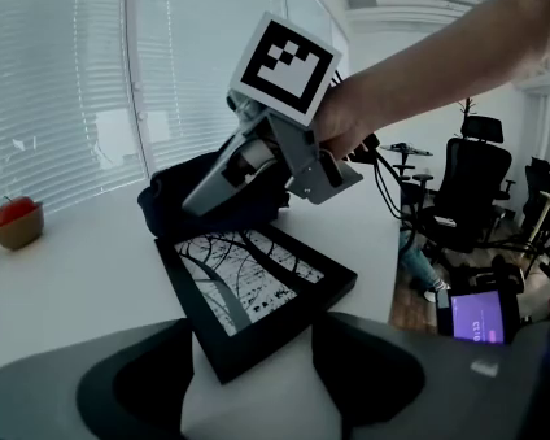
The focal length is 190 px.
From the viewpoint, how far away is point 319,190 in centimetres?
19.0

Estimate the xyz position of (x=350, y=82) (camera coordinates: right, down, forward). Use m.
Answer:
(0.065, -0.112, 0.139)

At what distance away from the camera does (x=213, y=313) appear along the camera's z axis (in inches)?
4.53

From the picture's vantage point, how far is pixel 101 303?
0.12m

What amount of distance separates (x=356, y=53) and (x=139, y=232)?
11.971 ft

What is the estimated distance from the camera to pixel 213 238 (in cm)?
19.4

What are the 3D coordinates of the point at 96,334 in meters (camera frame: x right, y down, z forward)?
(-0.124, 0.083, 0.092)

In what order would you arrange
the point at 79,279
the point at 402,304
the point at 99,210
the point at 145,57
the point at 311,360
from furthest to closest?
the point at 402,304, the point at 145,57, the point at 99,210, the point at 79,279, the point at 311,360

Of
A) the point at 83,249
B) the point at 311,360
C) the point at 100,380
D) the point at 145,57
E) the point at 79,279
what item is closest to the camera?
the point at 100,380

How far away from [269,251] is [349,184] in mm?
104

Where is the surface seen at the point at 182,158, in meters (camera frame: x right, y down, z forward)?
(-0.342, -0.232, 0.659)

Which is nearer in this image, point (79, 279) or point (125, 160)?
point (79, 279)

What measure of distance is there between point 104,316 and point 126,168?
1.841ft

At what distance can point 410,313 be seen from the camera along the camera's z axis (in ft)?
3.32

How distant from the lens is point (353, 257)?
19.1cm

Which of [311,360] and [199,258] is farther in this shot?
[199,258]

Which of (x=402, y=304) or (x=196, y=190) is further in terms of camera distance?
(x=402, y=304)

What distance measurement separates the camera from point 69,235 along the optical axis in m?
0.21

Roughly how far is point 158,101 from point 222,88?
1.058 ft

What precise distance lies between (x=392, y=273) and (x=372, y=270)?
0.063 feet

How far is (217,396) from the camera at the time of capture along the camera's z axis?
0.246ft

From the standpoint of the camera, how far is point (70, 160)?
345 mm

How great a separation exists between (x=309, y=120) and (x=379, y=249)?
15.3 centimetres
